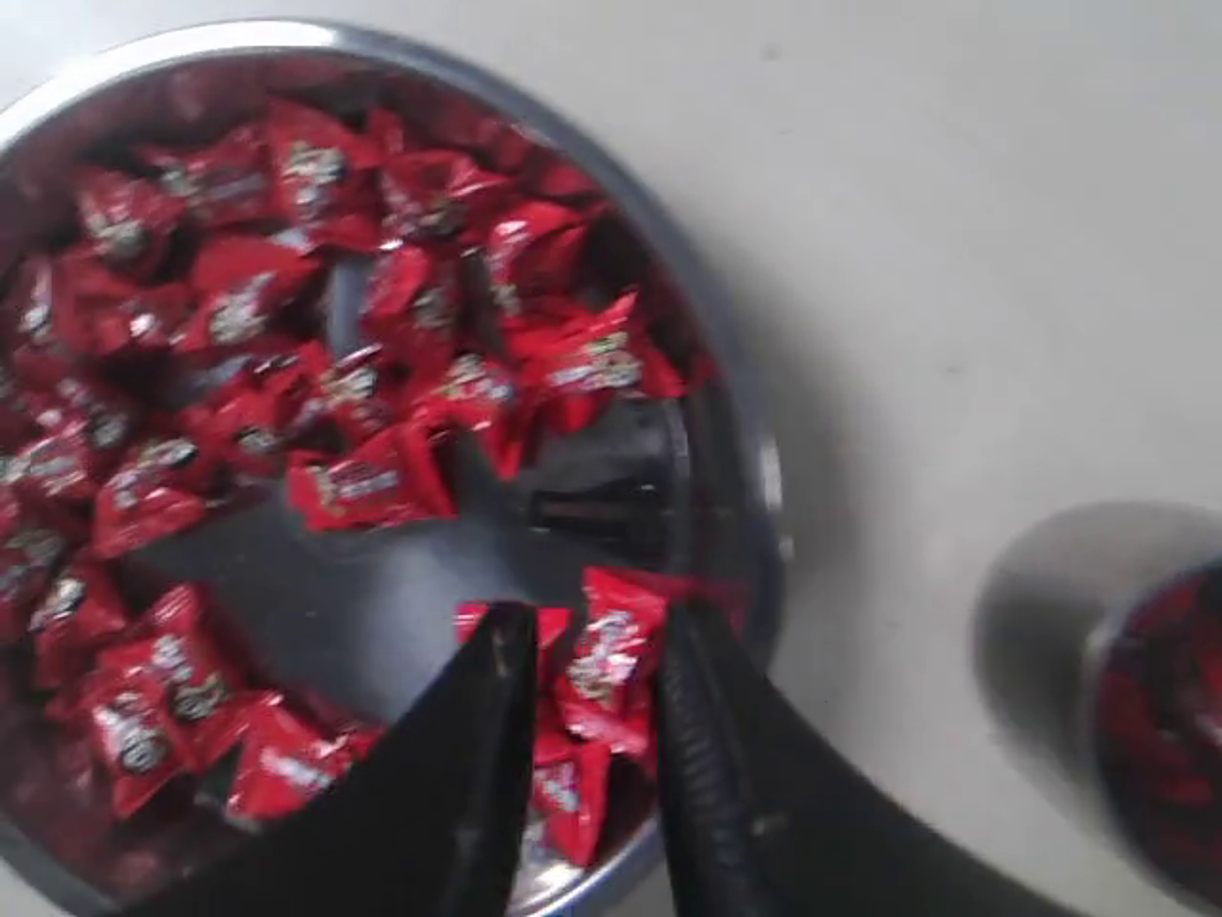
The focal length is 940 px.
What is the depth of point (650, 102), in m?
0.251
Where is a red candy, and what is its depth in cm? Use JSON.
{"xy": [222, 182], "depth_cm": 24.1}
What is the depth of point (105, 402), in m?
0.237
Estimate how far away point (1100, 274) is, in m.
0.238
